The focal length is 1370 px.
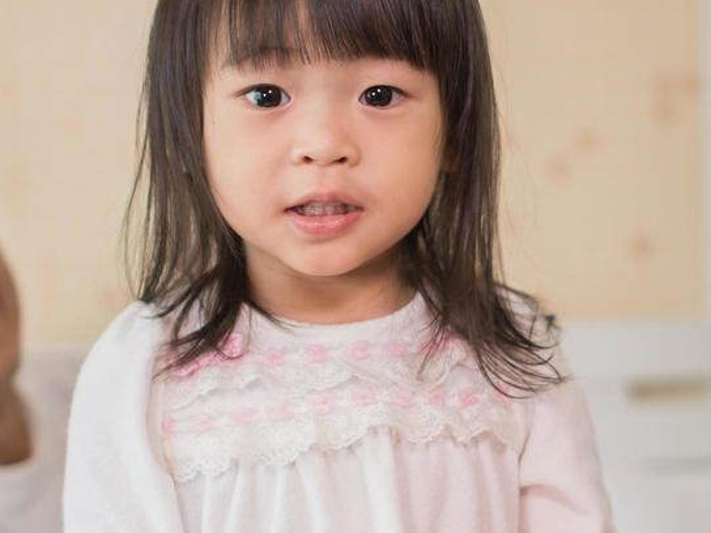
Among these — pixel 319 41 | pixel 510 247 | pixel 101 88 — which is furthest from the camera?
pixel 101 88

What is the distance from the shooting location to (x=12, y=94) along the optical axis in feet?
7.30

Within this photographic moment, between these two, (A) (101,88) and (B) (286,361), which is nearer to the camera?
(B) (286,361)

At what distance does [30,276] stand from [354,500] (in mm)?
1531

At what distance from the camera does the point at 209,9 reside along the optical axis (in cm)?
82

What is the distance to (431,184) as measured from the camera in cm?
83

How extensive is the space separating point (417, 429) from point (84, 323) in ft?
4.97

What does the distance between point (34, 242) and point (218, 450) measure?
151 cm

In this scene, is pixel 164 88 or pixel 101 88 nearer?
pixel 164 88

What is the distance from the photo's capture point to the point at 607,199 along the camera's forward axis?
2.44 metres

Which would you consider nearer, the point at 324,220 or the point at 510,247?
the point at 324,220

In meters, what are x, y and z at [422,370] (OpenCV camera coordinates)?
(0.04, 0.07, 0.85)

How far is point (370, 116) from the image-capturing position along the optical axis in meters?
0.80

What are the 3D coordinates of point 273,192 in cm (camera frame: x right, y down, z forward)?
(-5, -4, 80)

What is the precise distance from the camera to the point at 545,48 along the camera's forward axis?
7.85 feet

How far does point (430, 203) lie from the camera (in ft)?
2.92

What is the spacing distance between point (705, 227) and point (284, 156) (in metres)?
1.84

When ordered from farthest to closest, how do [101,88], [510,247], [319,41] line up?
[101,88] → [510,247] → [319,41]

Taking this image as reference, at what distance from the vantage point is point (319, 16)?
786 millimetres

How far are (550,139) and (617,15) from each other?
0.84 feet

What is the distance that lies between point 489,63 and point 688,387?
5.68ft

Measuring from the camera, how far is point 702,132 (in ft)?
8.15

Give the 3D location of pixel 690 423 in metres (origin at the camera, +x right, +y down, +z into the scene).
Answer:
(0.55, 0.26, 2.21)
